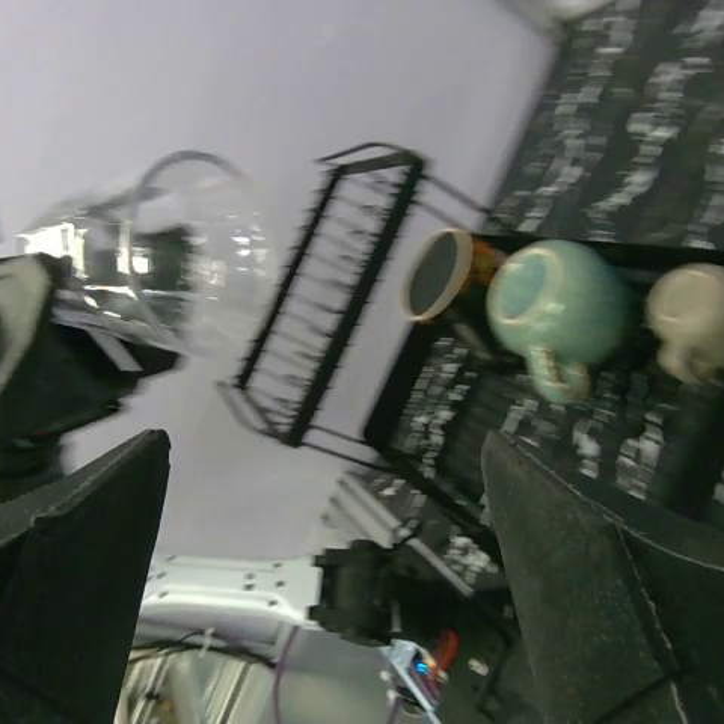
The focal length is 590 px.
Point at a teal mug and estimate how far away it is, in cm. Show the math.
Pixel: (558, 302)
Opposite edges: (516, 253), (600, 362)
Size in pixels = √((600 - 516)² + (362 - 253)²) = 138 px
Actual size ≈ 11.8 cm
Depth = focal length · actual size / size in pixels = 590 · 11.8 / 138 = 50.4 cm
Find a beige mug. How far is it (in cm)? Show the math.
Pixel: (703, 312)
Opposite edges: (688, 264), (717, 372)
Size in pixels = √((717 - 688)² + (372 - 264)²) = 112 px
Actual size ≈ 7.8 cm
Depth = focal length · actual size / size in pixels = 590 · 7.8 / 112 = 41.1 cm
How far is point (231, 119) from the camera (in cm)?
73.3
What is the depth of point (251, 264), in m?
0.206
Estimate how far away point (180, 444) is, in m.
0.795
